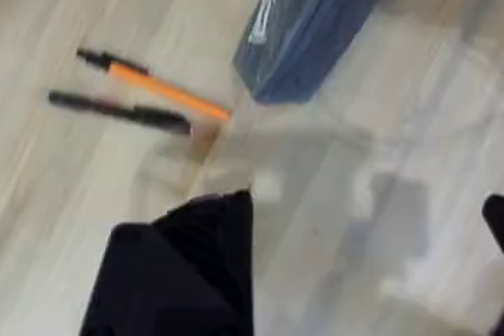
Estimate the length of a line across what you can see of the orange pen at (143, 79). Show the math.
Real span: about 14.2 cm
Edge pixels: (83, 49), (225, 120)
Span in the image = sqrt((225 - 83)^2 + (120 - 49)^2) = 159 px
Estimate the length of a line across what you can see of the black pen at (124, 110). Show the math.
Real span: about 12.7 cm
Edge pixels: (50, 94), (191, 126)
Span in the image = sqrt((191 - 50)^2 + (126 - 94)^2) = 145 px
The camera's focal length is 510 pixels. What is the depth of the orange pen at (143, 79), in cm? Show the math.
Depth = focal length * real span / span in the image = 510 * 14.2 / 159 = 45.5 cm
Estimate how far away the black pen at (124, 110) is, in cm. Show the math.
Depth = focal length * real span / span in the image = 510 * 12.7 / 145 = 44.7 cm
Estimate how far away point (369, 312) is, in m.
0.44
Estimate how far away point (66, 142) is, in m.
0.45
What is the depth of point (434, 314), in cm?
43.9
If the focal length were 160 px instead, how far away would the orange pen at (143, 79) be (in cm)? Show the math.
Depth = focal length * real span / span in the image = 160 * 14.2 / 159 = 14.3 cm
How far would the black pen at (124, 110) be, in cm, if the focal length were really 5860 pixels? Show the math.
Depth = focal length * real span / span in the image = 5860 * 12.7 / 145 = 513.3 cm
